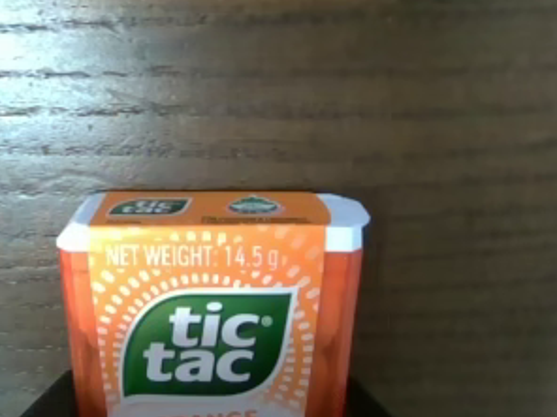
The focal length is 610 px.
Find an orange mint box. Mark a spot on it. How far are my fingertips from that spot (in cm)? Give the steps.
Where the fingertips would meet: at (199, 413), depth ~ 9.6 cm
Orange mint box: at (213, 273), depth ~ 7.4 cm
Forward = object depth - fingertip depth = 7.4 - 9.6 = -2.2 cm
Right of the fingertips ~ 0.2 cm
Down from the fingertips ~ -2.5 cm
Total distance = sqrt(forward**2 + right**2 + down**2) = sqrt((-2.2)**2 + 0.2**2 + (-2.5)**2) = 3.3 cm
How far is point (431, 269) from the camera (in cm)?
9.3
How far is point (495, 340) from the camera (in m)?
0.096
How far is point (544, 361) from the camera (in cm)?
9.7
